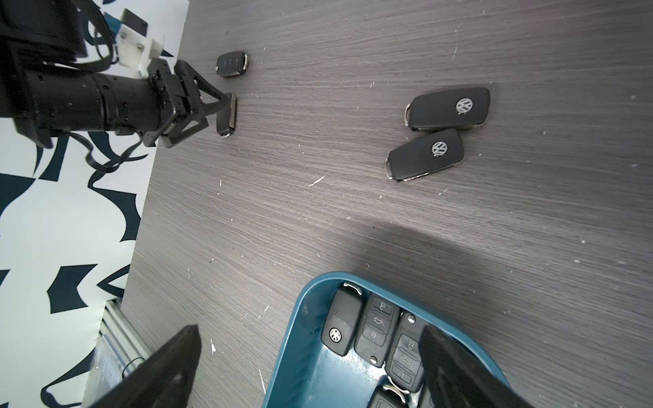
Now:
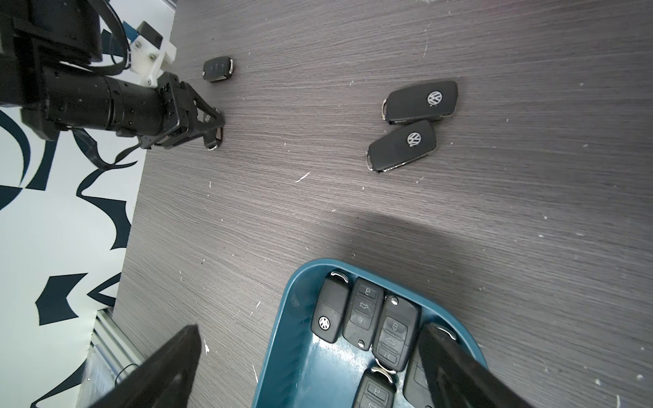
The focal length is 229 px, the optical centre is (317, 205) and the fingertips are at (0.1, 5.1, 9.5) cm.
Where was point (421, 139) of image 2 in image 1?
[447, 149]
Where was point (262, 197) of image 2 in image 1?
[274, 199]
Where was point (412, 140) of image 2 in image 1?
[437, 149]
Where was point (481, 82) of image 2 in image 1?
[516, 90]
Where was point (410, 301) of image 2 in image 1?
[427, 321]
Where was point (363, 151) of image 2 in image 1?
[382, 158]
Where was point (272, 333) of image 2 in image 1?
[283, 342]
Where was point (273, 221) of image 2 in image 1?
[284, 225]
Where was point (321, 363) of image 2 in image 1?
[330, 374]
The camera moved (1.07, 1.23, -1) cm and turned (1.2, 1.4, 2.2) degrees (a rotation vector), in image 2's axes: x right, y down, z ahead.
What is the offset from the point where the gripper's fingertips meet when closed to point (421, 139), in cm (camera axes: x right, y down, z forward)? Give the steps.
In image 1: (447, 149)
Lens distortion: small
Without the rotation = (447, 149) rotated by (-1.2, -1.4, -2.2) degrees = (437, 150)
Disparity in x = 437 - 421 = 16 px
Pixels from centre = 437 - 317 = 120 px
Depth = (focal length * move right - pixels from centre * move ahead) / disparity = (229 * 1.07 - 120 * (-1)) / 16 = (245.03 - (-120)) / 16 = 365.03 / 16 = 22.8 cm
Right of the camera: about 10.4 cm
Down from the camera: about -6.1 cm
From the fingertips = (right, down, depth) - fingertips = (10.4, -6.1, 22.8) - (0.1, 5.1, 9.5) = (10.3, -11.2, 13.3) cm
Would closing now pinch that exact spot? no
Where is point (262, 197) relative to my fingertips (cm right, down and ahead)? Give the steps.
In image 1: (274, 199)
Lens distortion: small
Without the rotation = (274, 199) rotated by (-1.2, -1.4, -2.2) degrees = (268, 206)
Disparity in y = 206 - 197 = 9 px, too small to triangulate
Depth by eye: about 34.0 cm
Right of the camera: about -8.1 cm
Down from the camera: about -1.0 cm
From the fingertips = (right, down, depth) - fingertips = (-8.1, -1.0, 34.0) - (0.1, 5.1, 9.5) = (-8.2, -6.1, 24.5) cm
Would closing now pinch that exact spot? no
